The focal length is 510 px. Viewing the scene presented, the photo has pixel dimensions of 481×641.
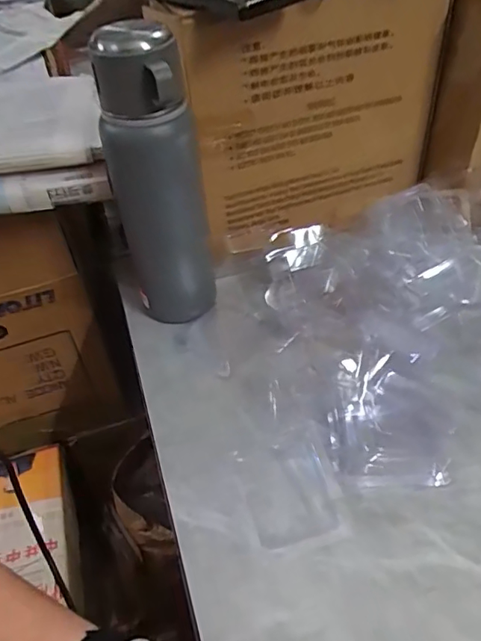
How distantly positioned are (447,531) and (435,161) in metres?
0.40

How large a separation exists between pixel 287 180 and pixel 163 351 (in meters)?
0.24

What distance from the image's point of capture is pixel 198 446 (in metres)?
0.45

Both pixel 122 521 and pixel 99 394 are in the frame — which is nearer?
pixel 122 521

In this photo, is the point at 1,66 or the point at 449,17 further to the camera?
the point at 1,66

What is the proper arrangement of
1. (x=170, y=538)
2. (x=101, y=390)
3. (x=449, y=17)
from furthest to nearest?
(x=101, y=390) > (x=170, y=538) > (x=449, y=17)

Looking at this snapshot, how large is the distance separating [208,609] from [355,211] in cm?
47.7

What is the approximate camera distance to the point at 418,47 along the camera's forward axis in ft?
1.71

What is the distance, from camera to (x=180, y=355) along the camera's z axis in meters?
0.52

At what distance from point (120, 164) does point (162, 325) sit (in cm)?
17.8

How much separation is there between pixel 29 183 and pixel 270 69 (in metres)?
0.25

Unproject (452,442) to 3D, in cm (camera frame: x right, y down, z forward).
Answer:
(17.4, 10.0, 41.8)

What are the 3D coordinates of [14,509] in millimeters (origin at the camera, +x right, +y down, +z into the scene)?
(-311, 260, 700)

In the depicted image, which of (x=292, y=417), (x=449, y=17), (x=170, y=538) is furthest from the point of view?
(x=170, y=538)

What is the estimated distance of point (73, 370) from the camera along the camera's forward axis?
2.498 ft

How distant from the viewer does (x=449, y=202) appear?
22.12 inches

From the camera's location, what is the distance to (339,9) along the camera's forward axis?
18.51 inches

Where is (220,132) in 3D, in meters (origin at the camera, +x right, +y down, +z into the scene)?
(-0.020, -0.189, 0.513)

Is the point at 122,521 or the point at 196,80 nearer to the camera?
the point at 196,80

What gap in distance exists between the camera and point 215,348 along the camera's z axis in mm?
523

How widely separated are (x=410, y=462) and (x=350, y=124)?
0.35 metres

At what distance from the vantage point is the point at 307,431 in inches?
17.70

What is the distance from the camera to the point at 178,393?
493 millimetres
